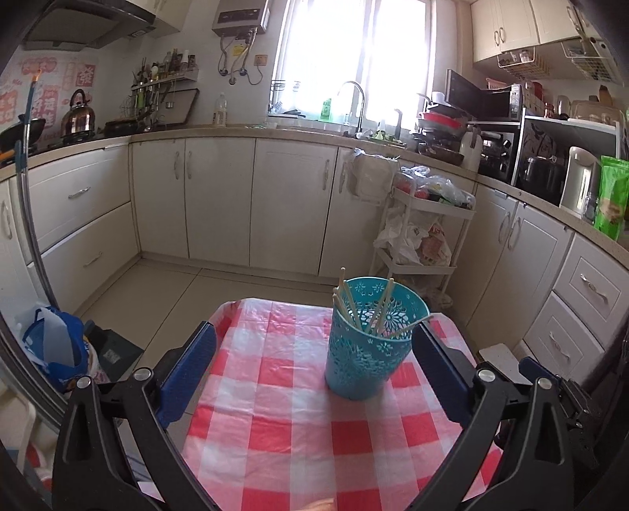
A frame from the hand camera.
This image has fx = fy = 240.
Input: How far from the camera would you say the surface at x=394, y=384 is?
Output: Approximately 353 mm
Input: I'm trying to tell which is farther from the camera, the surface at x=306, y=345 or the surface at x=165, y=263.
Output: The surface at x=165, y=263
Input: Nearer to camera: the surface at x=392, y=320, or the surface at x=431, y=257?
Output: The surface at x=392, y=320
Input: How much farther from the camera is the surface at x=130, y=134 than the surface at x=266, y=328?
Output: Approximately 608 mm
Input: Distance between the surface at x=130, y=134 and the surface at x=266, y=328 please
Output: Approximately 1509 mm
